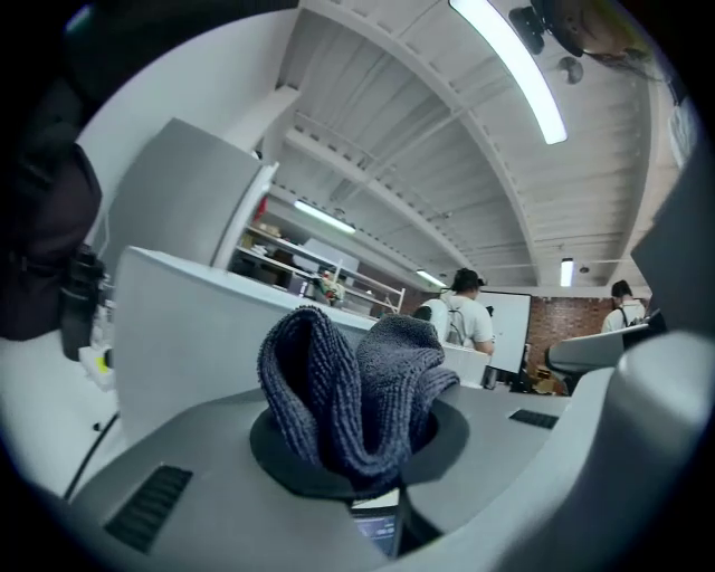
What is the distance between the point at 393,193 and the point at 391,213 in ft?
1.792

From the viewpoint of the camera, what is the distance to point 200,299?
7.6 cm

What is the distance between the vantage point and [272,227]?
2.834m

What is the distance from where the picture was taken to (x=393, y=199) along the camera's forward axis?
2438mm

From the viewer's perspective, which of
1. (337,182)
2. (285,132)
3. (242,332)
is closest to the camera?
(242,332)

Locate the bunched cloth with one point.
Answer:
(352, 387)

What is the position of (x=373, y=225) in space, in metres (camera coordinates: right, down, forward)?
(0.411, -1.269, 3.548)

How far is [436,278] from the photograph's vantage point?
4.269 metres

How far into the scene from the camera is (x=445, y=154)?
1492mm

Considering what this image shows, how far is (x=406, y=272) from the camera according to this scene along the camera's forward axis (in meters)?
4.749

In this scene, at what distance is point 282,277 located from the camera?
149.34 inches

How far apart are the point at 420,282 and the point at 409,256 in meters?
0.844

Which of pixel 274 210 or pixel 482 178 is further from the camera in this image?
pixel 274 210

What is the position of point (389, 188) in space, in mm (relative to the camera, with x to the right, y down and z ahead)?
(529, -1460, 2360)

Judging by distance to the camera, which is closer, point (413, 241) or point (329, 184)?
point (329, 184)

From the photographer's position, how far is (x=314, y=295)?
1.755m

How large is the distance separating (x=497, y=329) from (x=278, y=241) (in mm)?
3619

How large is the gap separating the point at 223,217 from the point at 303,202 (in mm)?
2443
